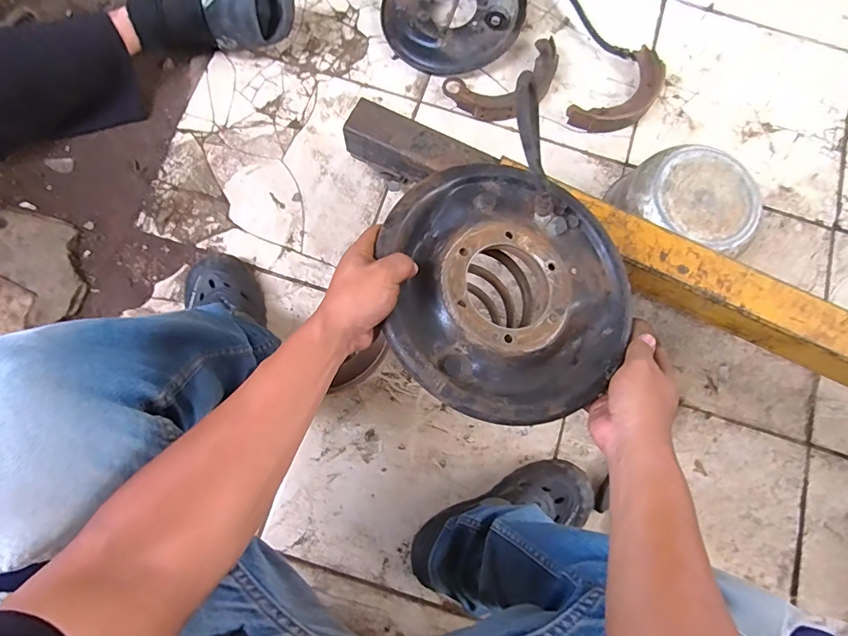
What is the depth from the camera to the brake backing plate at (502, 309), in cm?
45.0
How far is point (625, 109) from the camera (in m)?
0.846
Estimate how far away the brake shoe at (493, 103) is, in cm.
85.9
